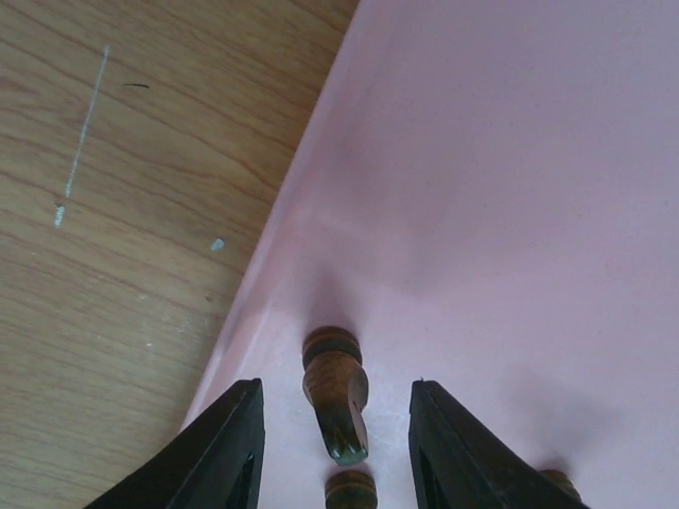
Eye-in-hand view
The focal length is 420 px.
### Looking at this photo, would you say the surface at (626, 383) is nearer to the camera than the surface at (174, 442)?
A) Yes
B) No
B)

### How far would I have to move to get from the surface at (53, 451) to the surface at (626, 383) in a straight line?
A) 389 millimeters
B) 183 millimeters
C) 86 millimeters
B)

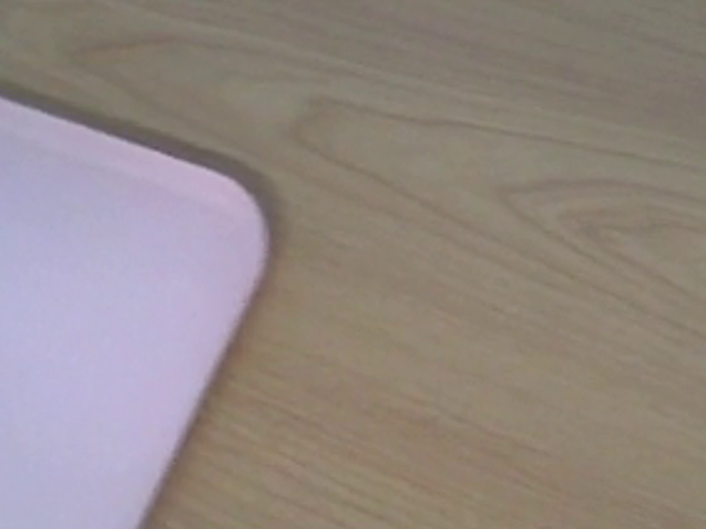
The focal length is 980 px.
### Looking at this photo, would you say the surface at (667, 418) is nearer to the camera than the surface at (135, 271)?
A) Yes
B) No
A)

### How far would I have to move to get from the surface at (662, 458) to the surface at (458, 3) in a straight line?
A) 210 millimeters
B) 142 millimeters
C) 463 millimeters
D) 312 millimeters
A)

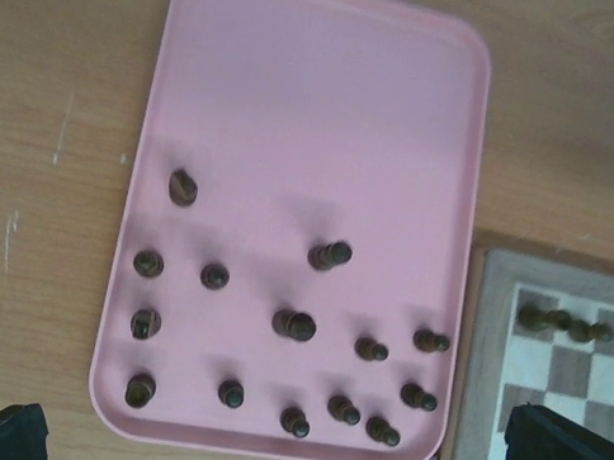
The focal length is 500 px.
### Looking at this photo, would you say the surface at (514, 58) is nearer to the camera than the surface at (327, 295)?
A) Yes
B) No
B)

### How far would I have to move to get from the surface at (81, 274) to the surface at (604, 124) in a straight line?
A) 1323 millimeters
B) 388 millimeters
C) 210 millimeters
D) 717 millimeters
B)

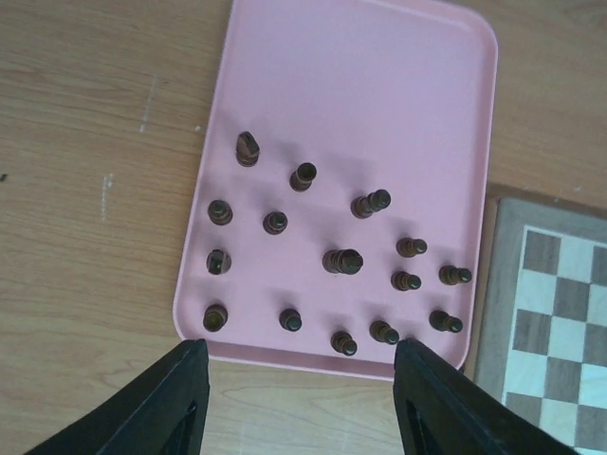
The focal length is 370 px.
### Looking at this photo, would you say the surface at (228, 264) is nearer to the camera than the surface at (564, 70)?
A) No
B) Yes
B)

### How far would I have to move to get from the surface at (25, 423) to the surface at (510, 188) in a straight line?
A) 217 millimeters
B) 402 millimeters
B)

